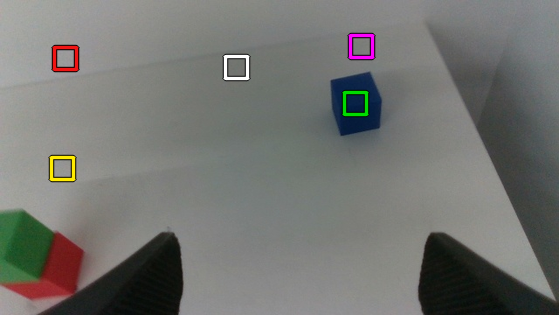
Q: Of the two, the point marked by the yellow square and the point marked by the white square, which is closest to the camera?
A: point marked by the yellow square
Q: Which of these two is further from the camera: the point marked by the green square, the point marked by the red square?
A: point marked by the red square
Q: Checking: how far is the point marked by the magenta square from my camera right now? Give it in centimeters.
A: 60.3
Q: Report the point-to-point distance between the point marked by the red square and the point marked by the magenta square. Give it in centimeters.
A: 47.4
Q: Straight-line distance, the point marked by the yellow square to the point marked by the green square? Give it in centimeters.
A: 39.6
